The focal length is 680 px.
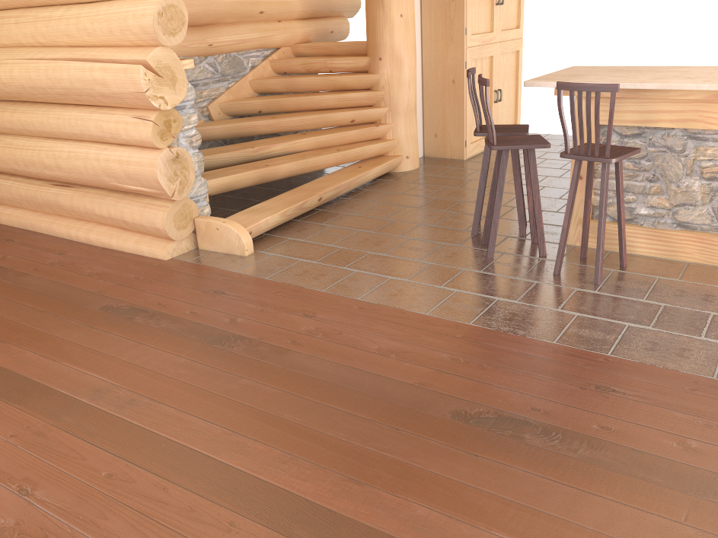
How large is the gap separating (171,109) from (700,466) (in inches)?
169

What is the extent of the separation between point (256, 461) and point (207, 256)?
111 inches

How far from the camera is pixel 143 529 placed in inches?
102

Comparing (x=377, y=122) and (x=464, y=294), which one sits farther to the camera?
(x=377, y=122)

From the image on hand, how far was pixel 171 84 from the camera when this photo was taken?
512 cm

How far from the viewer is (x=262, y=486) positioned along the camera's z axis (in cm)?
279

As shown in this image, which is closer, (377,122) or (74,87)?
(74,87)

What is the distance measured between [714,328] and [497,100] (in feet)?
17.9

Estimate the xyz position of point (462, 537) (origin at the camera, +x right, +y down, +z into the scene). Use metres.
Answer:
(0.38, 0.98, 2.46)

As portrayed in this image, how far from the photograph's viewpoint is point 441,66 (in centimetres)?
809

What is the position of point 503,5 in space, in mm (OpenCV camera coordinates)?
(1850, -3370, 8602)

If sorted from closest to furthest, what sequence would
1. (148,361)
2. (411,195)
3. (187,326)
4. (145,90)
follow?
(148,361)
(187,326)
(145,90)
(411,195)

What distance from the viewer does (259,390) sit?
3495mm

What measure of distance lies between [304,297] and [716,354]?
8.23ft

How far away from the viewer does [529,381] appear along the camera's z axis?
11.3 feet

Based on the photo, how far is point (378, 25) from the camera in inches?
291

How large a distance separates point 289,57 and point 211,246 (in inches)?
138

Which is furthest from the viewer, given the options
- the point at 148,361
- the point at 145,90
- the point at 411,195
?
the point at 411,195

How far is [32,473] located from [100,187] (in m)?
3.53

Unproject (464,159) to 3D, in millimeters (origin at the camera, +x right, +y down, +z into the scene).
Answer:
(1307, -1355, 8321)

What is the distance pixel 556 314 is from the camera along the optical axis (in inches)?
163

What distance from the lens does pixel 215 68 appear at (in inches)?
285
